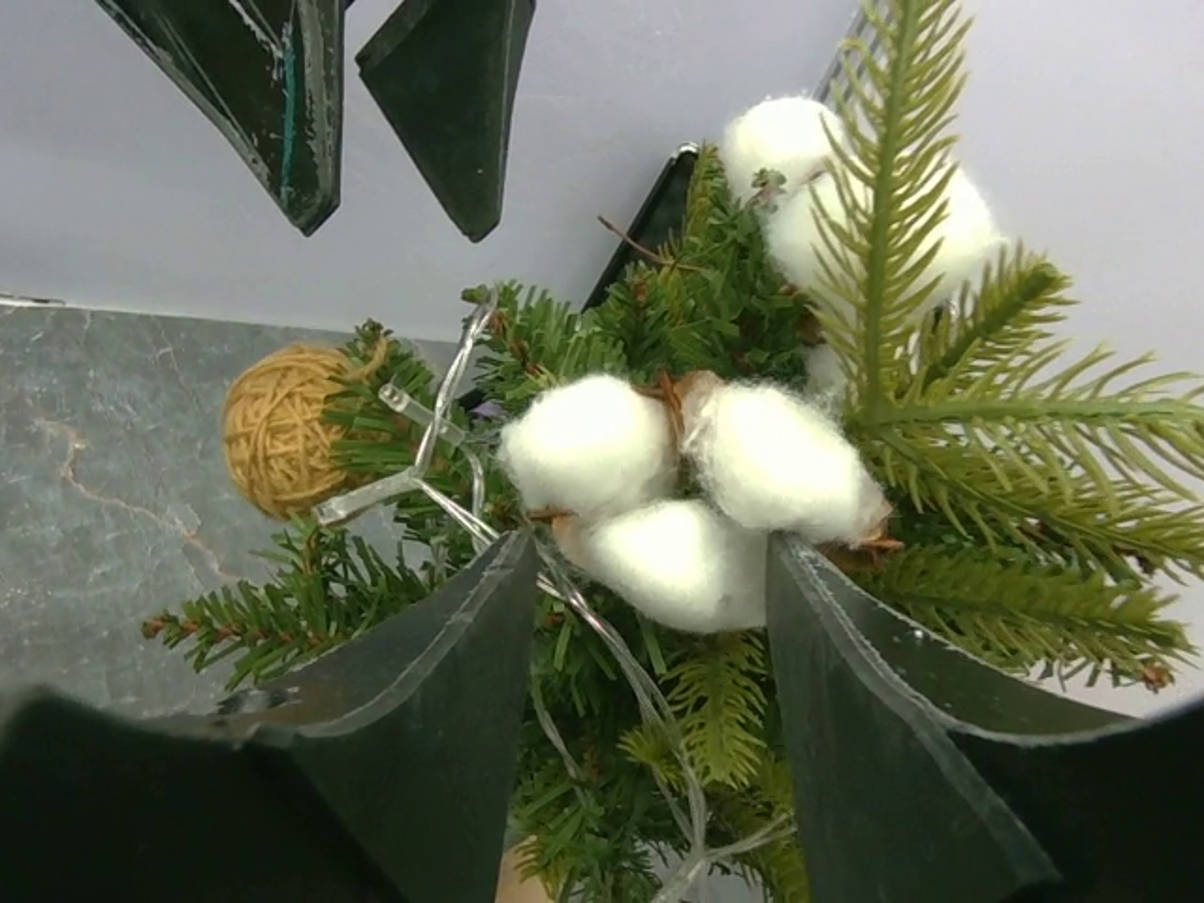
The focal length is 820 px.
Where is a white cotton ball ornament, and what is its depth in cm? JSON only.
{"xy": [587, 452], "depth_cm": 14.1}
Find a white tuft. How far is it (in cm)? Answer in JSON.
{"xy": [781, 469], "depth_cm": 13.1}
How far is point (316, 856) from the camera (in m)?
0.06
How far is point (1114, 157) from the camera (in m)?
0.62
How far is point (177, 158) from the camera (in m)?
0.62
